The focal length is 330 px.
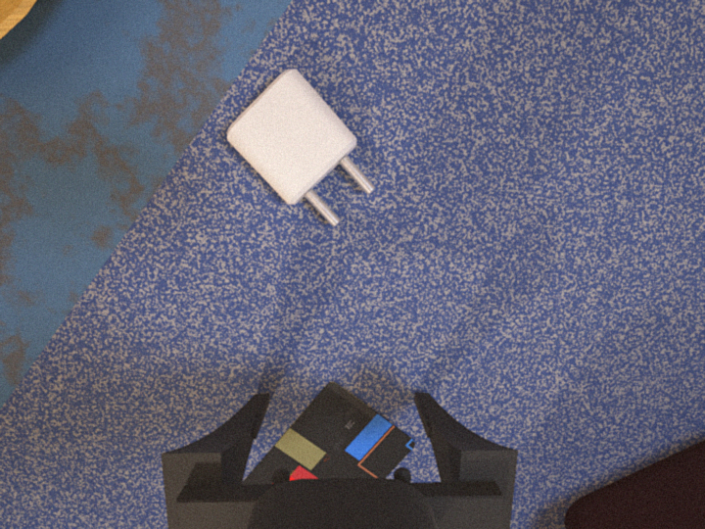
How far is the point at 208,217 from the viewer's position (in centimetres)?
14.0

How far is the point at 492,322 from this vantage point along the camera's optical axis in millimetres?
153

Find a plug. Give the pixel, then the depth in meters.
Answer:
(295, 141), 0.123 meters

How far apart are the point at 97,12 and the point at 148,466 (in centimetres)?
19.5

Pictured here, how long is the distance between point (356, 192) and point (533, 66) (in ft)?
0.285

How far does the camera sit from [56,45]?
0.418 ft

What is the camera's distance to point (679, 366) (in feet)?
0.528

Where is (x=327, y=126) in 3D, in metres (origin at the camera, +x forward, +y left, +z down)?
(0.122, 0.009, -0.050)

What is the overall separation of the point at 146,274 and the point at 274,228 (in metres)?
0.059

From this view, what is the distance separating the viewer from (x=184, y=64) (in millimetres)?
130

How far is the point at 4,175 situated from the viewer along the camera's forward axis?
0.443 feet

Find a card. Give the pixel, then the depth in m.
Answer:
(335, 442), 0.160 m

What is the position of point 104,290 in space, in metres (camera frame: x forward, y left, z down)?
(0.144, 0.107, 0.011)

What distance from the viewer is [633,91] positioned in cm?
13.8

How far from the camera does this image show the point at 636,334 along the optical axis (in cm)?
15.7
